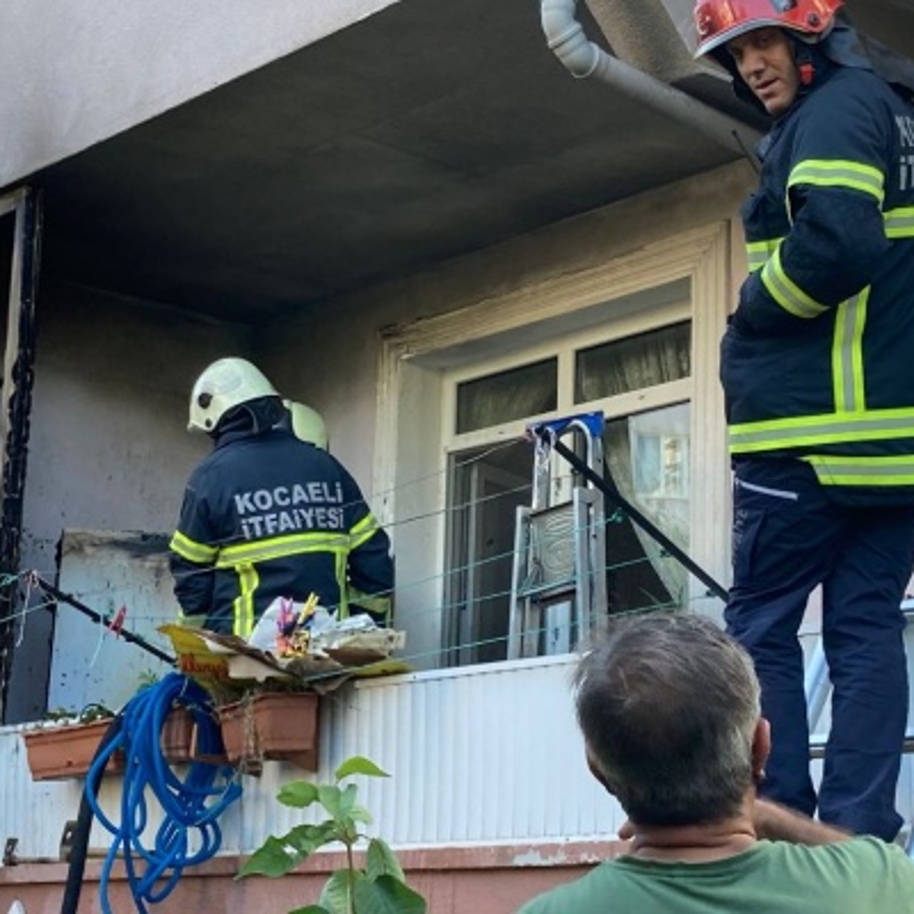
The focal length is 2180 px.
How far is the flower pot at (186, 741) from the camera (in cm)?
656.6
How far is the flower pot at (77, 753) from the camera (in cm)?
708.2
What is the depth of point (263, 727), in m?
6.277
